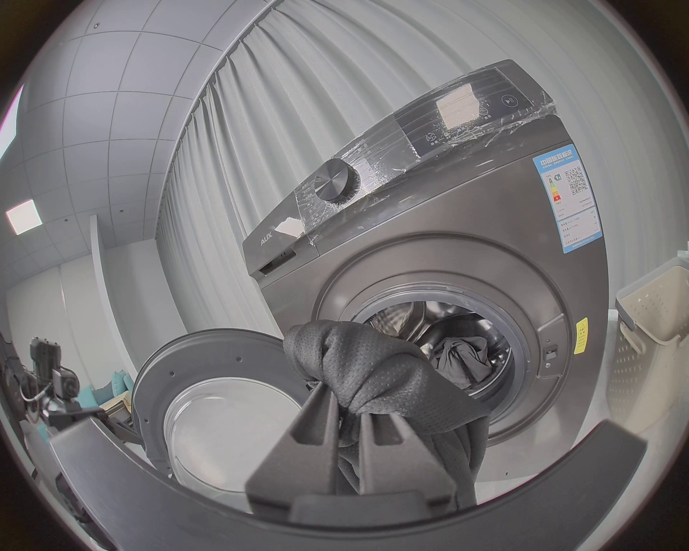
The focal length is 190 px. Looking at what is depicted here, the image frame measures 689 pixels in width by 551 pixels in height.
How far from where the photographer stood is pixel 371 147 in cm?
21.5

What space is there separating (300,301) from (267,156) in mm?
1030

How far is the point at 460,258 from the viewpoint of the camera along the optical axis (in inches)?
8.23

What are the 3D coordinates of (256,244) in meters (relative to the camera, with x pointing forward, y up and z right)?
(0.382, 0.067, -0.194)

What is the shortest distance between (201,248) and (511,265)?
2168 millimetres

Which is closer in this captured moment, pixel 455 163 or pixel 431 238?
pixel 455 163

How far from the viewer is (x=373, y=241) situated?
9.92 inches

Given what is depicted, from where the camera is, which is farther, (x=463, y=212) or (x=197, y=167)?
(x=197, y=167)

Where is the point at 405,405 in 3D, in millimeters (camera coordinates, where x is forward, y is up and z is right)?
(61, -51, 23)

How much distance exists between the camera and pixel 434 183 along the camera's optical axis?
191 millimetres

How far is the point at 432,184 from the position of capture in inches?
7.54

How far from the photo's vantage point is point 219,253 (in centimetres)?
142.4

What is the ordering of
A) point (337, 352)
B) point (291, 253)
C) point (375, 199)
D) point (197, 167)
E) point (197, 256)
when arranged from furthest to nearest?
point (197, 256), point (197, 167), point (291, 253), point (375, 199), point (337, 352)

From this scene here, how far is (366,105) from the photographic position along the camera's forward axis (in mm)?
655

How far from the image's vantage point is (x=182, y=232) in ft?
6.140

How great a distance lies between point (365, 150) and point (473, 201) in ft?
0.491

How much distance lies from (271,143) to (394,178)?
1092 millimetres

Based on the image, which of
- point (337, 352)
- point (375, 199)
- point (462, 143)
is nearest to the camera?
point (337, 352)

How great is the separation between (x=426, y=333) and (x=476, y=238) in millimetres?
454

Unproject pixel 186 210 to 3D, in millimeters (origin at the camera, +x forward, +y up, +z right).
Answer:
(1663, 731, -1805)

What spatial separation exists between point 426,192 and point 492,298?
0.158 metres

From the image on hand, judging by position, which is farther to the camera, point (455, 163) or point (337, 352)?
point (455, 163)

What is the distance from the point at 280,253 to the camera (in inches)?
13.17
